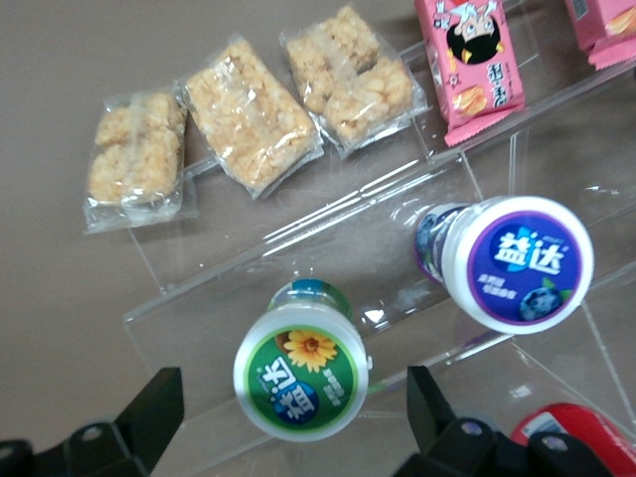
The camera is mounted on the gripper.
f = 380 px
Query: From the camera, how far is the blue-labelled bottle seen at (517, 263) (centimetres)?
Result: 14.6 centimetres
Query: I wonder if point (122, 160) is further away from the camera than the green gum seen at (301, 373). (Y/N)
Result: Y
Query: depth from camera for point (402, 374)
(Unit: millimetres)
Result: 321 millimetres
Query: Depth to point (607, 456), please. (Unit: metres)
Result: 0.137 metres
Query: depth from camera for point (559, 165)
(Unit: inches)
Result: 12.1 inches
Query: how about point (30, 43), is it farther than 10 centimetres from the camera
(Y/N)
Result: Y
